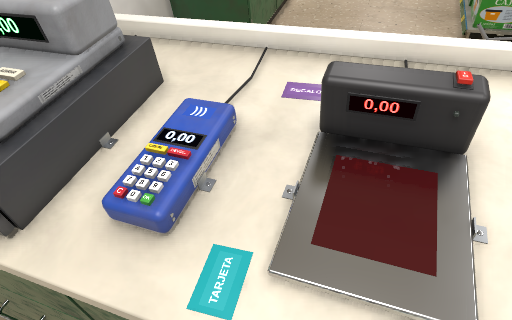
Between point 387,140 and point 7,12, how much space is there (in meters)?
0.624

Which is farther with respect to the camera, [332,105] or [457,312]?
[332,105]

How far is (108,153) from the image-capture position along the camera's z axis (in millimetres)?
595

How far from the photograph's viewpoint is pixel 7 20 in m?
0.557

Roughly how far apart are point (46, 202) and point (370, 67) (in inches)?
20.42

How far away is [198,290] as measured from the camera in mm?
407

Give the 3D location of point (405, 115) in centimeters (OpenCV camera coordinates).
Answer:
(21.2, -6.3, 49.6)

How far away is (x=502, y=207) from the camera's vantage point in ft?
1.482

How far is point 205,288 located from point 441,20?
118.45 inches

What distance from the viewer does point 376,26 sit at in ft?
8.976

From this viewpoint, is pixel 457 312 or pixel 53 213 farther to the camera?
pixel 53 213

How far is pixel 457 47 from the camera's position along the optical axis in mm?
661

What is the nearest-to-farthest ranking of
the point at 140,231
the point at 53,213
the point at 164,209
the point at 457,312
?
the point at 457,312, the point at 164,209, the point at 140,231, the point at 53,213

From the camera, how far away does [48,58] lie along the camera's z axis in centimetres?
56.8

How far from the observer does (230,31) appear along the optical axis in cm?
80.7

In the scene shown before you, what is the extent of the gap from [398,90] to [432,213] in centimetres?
16.8

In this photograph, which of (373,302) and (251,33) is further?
(251,33)

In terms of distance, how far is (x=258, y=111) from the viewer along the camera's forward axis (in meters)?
0.642

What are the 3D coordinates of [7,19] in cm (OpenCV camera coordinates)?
(-39.4, -22.3, 55.5)

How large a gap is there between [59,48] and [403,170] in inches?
22.17

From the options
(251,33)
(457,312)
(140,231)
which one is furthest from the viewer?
(251,33)

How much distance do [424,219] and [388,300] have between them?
12.1cm

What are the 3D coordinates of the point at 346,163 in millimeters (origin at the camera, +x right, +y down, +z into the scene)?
(133, 5, 514)
